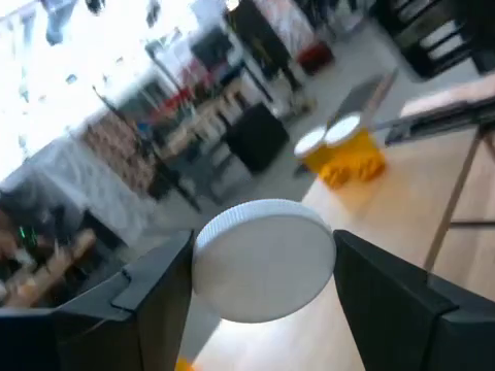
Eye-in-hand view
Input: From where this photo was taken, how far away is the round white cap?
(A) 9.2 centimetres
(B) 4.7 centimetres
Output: A
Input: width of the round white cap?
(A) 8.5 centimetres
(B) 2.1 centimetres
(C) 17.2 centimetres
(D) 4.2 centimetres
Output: D
